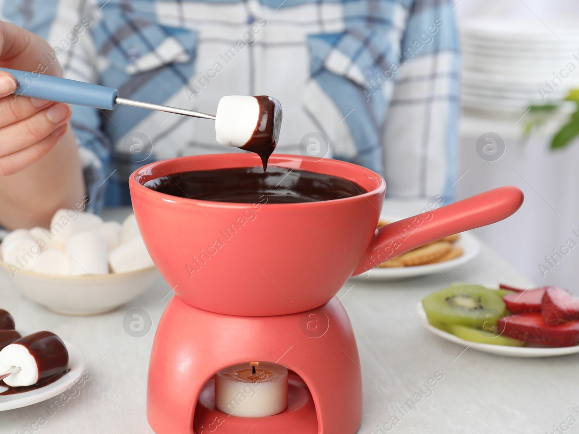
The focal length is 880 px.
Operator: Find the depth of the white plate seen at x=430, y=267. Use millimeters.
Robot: 670
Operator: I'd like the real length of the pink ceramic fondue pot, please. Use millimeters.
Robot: 195
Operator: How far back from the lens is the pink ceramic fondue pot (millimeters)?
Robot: 438
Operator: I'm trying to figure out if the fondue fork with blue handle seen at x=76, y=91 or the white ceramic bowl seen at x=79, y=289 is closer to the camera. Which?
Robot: fondue fork with blue handle
